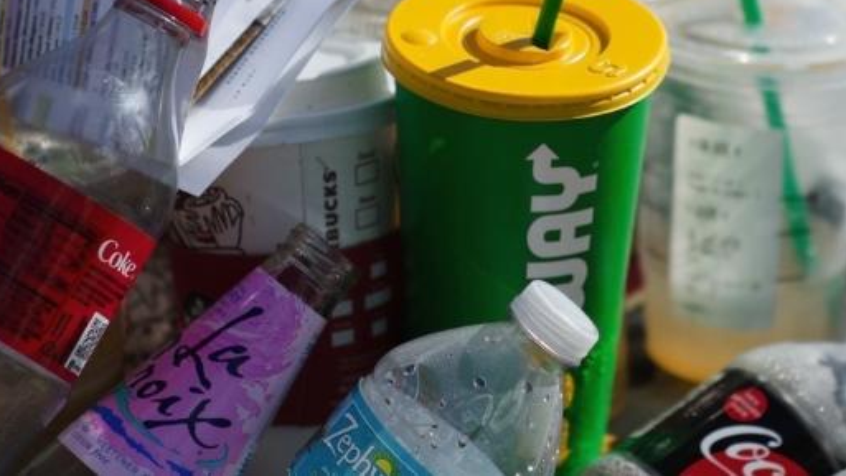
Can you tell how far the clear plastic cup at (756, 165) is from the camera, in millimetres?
About 935 mm.
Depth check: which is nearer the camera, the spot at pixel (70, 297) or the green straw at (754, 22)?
The spot at pixel (70, 297).
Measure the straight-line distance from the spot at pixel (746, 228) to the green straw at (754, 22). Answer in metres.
About 0.078 m.
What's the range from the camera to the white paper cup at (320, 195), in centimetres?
About 85.9 cm.
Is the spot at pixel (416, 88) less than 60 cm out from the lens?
No.
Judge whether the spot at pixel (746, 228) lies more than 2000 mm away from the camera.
No.
